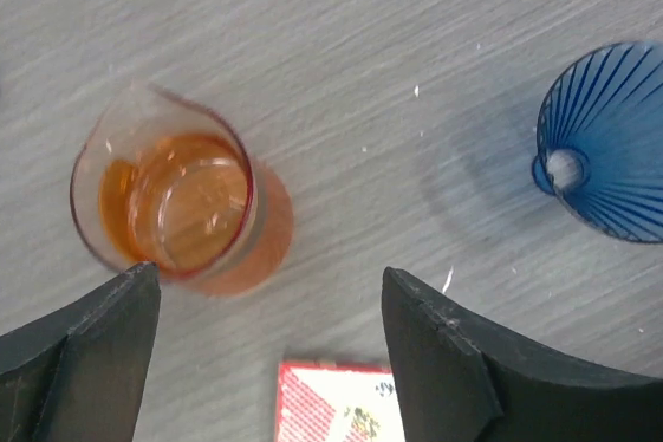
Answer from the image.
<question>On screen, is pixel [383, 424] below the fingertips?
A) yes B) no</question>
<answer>A)</answer>
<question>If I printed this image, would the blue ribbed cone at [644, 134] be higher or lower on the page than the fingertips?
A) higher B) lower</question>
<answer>A)</answer>
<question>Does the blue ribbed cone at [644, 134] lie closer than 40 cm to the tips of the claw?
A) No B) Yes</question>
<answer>B)</answer>
